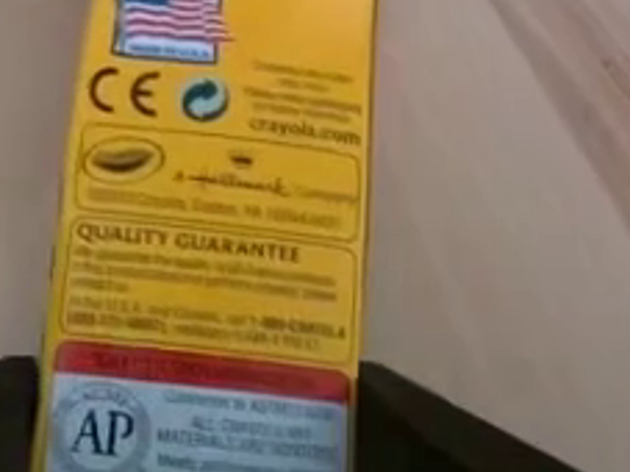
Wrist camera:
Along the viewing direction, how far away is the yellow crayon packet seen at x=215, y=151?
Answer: 107mm
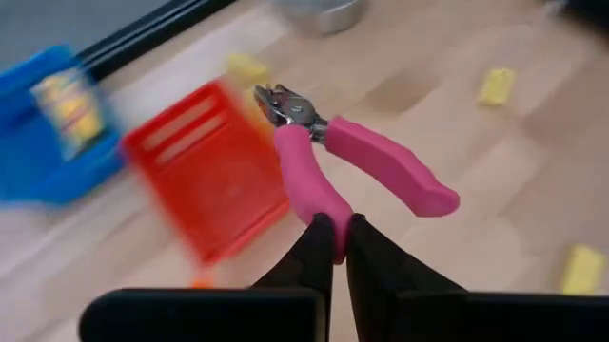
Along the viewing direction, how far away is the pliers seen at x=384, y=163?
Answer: 141mm
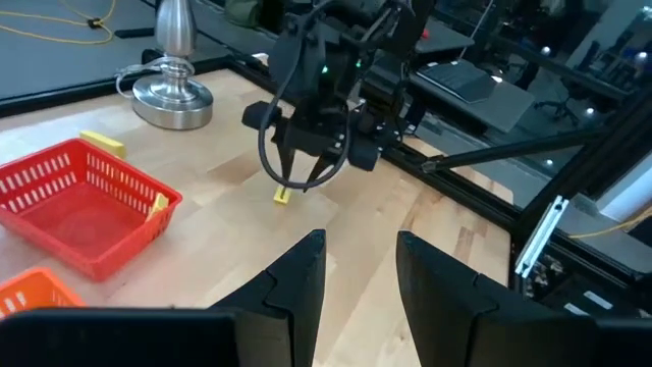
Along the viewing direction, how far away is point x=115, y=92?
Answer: 565mm
